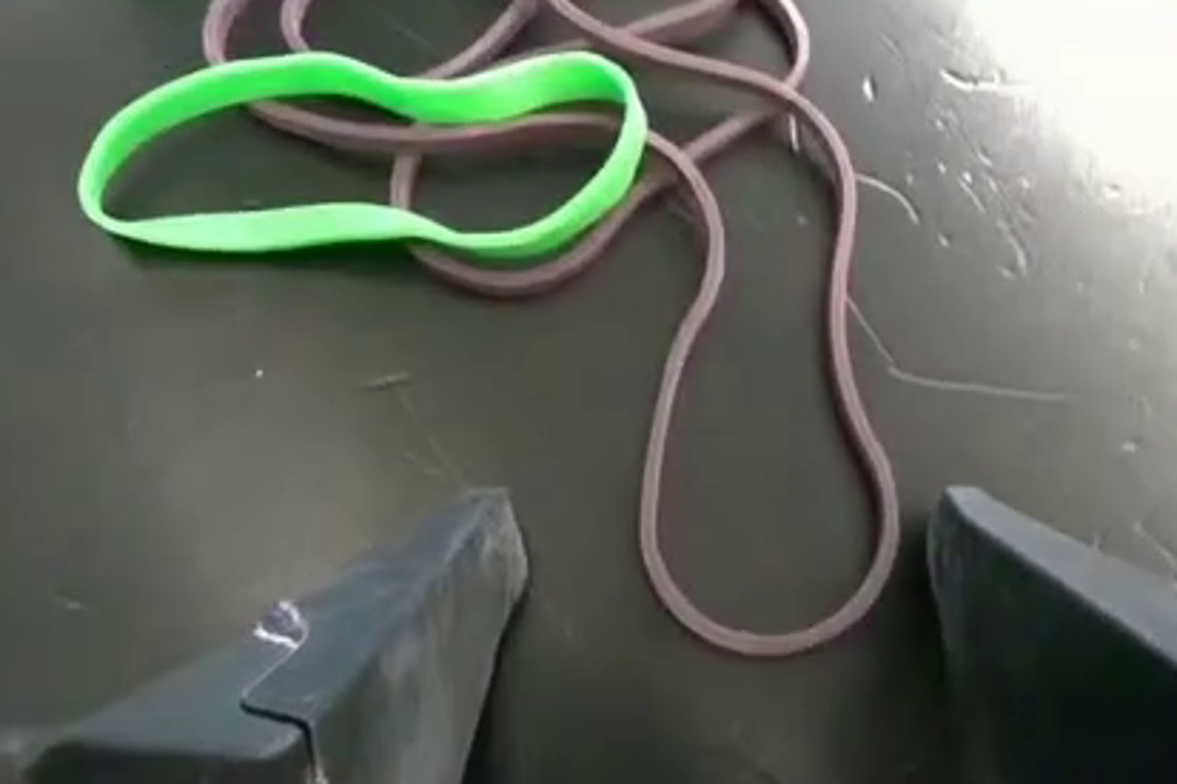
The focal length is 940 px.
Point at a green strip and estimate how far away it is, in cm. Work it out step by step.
Position in the image: (551, 81)
Edges: (89, 155), (639, 155)
Size in pixels = 639 - 89 = 550 px
True size ≈ 7.0 cm
Depth = focal length × true size / size in pixels = 940 × 7.0 / 550 = 12.0 cm
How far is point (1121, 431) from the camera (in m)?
0.116
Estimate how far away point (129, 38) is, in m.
0.132
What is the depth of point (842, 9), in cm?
14.1
